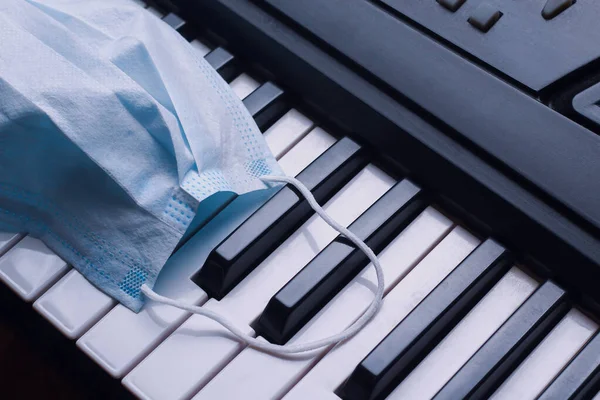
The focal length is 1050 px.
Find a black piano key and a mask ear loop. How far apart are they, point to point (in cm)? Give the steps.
Black piano key: at (278, 218), depth ≈ 42.4 cm
Mask ear loop: at (301, 345), depth ≈ 39.7 cm
Gap in the image plane ≈ 4.8 cm
Depth gap = 42.4 − 39.7 = 2.7 cm
Distance = √(gap in the image plane² + depth gap²) = √(4.8² + 2.7²) = 5.5 cm
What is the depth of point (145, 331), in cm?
40.7
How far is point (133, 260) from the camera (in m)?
0.42
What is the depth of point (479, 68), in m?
0.43
